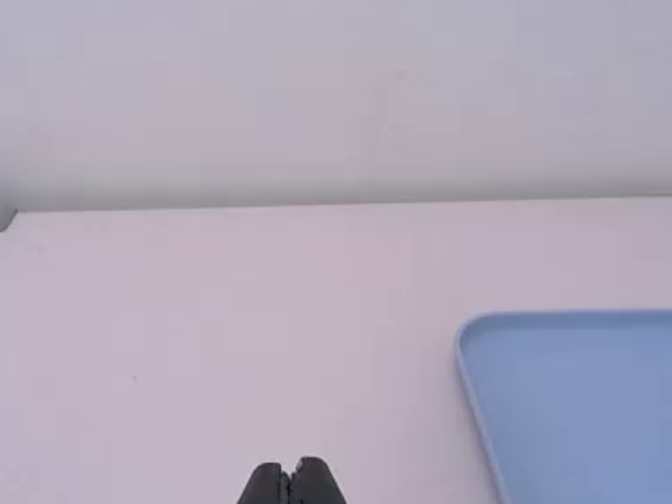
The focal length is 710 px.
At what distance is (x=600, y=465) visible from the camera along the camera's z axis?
1.154 ft

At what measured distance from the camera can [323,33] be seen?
0.53m

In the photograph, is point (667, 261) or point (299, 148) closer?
point (667, 261)

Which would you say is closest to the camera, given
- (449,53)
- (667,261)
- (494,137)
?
(667,261)

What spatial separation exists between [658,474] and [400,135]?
0.33 meters

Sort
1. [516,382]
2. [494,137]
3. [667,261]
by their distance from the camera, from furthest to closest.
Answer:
[494,137]
[667,261]
[516,382]

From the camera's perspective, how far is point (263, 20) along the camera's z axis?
20.69 inches

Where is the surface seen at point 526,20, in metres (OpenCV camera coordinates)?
(0.144, -0.176, 0.544)

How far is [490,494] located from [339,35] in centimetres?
34.9

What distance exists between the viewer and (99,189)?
22.97 inches

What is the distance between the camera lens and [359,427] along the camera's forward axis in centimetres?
37.3

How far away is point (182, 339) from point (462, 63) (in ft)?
1.00

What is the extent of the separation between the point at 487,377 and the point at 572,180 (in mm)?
277

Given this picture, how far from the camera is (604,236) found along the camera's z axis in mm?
545

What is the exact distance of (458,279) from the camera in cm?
49.3

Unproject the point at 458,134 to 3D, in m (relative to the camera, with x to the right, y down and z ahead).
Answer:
(0.099, -0.097, 0.586)

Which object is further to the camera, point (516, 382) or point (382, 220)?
point (382, 220)

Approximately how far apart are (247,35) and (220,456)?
0.32m

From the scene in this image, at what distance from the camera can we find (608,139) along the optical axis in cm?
60.0

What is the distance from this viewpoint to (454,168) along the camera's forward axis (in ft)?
1.98

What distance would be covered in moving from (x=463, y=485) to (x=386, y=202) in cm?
31.0

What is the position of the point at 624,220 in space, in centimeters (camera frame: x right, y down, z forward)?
(22.5, -2.5, 56.8)

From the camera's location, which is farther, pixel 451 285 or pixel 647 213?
pixel 647 213
